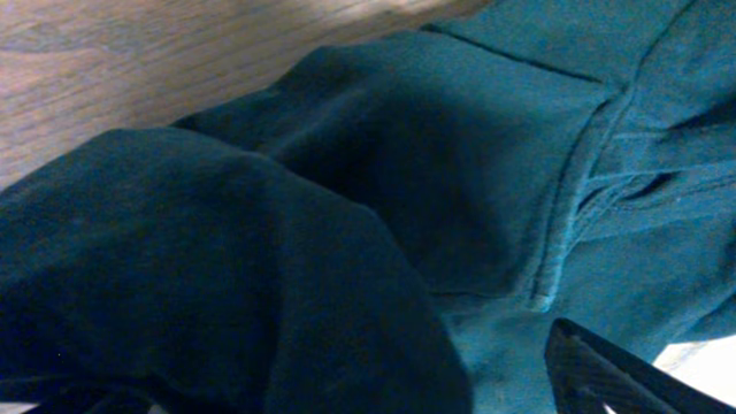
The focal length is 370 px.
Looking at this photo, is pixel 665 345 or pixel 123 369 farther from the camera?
pixel 665 345

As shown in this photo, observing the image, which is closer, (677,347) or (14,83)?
(14,83)

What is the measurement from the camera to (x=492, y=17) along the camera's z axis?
4.67 inches

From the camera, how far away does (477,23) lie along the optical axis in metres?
0.119

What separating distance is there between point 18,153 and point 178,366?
0.099 m

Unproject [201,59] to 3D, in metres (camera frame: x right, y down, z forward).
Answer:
(-0.058, -0.051, 0.127)

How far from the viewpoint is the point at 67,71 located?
12.2 centimetres

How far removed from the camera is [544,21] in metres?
0.118

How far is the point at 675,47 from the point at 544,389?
123 mm

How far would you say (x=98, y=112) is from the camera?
0.406 ft

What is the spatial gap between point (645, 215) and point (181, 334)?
0.508 ft

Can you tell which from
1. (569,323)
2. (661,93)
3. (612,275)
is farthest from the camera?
(612,275)

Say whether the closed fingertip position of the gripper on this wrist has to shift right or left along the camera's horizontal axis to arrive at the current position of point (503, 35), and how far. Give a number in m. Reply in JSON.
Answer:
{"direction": "right", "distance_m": 0.043}

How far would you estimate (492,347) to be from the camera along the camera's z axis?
13.5 centimetres

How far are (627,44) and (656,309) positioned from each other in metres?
0.101

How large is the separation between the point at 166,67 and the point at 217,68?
0.017 meters

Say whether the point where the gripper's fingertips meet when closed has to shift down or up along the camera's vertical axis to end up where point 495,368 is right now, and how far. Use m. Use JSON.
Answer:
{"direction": "down", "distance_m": 0.025}

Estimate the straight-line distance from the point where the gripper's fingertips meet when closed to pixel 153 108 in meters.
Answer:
0.104

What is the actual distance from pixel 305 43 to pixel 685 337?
0.621 ft

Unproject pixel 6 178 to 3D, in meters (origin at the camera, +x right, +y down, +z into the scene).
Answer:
(-0.120, -0.010, 0.121)

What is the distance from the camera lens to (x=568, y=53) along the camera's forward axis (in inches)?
4.60

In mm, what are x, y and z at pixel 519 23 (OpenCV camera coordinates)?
(47, -59, 118)

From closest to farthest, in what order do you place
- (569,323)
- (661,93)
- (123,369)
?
(123,369)
(569,323)
(661,93)

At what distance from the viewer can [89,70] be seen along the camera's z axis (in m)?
0.122

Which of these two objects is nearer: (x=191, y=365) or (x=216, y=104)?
(x=191, y=365)

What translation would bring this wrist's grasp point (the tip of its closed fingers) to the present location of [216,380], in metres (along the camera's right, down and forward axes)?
(-0.037, 0.008, -0.005)

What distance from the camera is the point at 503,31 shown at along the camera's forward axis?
4.66 inches
